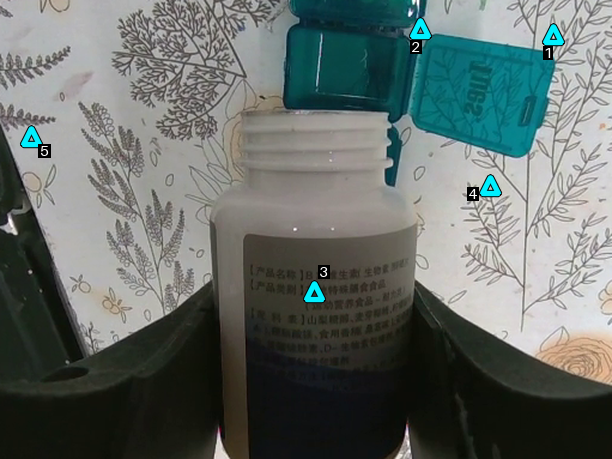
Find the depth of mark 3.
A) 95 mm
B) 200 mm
A
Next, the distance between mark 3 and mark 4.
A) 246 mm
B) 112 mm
B
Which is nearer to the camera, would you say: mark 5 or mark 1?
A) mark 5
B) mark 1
B
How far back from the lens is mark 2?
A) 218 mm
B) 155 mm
B
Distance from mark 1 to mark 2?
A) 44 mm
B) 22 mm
A
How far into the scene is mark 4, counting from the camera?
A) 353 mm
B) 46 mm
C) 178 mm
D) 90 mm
C
